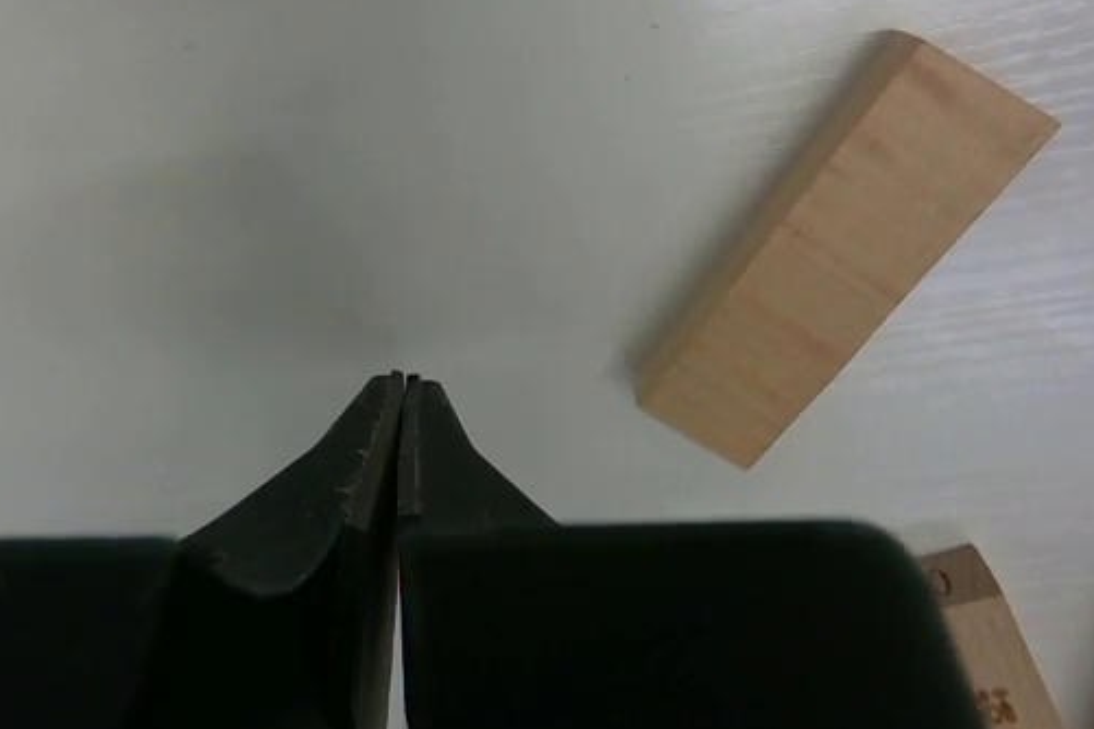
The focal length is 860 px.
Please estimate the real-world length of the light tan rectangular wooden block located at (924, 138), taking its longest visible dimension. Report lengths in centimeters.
Approximately 7.4 cm.
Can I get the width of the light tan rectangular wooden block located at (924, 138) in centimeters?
Approximately 2.7 cm.
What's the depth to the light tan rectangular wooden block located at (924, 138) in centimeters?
Approximately 12.8 cm.
